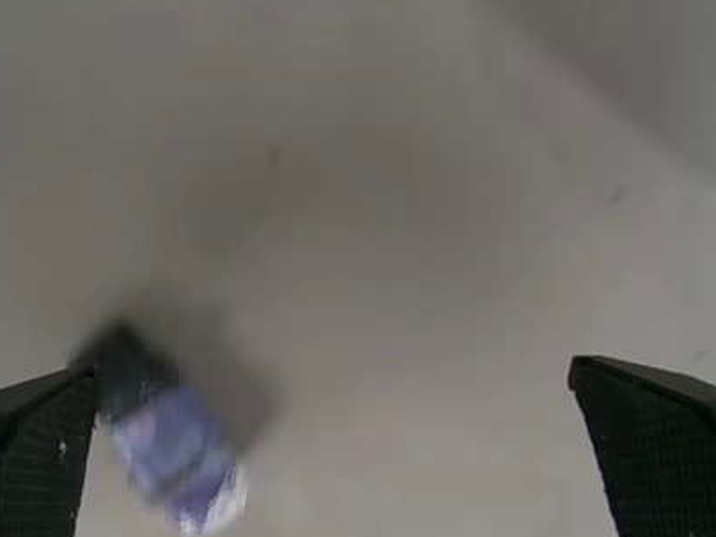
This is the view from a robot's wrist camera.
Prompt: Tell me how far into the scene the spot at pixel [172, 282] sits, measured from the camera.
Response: Its depth is about 0.132 m.

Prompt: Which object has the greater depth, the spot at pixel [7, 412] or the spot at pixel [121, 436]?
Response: The spot at pixel [121, 436].

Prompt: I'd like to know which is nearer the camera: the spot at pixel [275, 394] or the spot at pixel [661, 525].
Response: The closer one is the spot at pixel [661, 525].

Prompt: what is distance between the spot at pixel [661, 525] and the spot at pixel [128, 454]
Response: Roughly 0.089 m in a straight line.

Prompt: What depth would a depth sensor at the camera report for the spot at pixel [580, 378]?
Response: It's 0.105 m away.

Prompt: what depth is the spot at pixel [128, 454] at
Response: About 0.125 m from the camera.

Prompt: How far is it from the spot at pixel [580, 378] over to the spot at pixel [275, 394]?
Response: Estimated: 0.061 m.

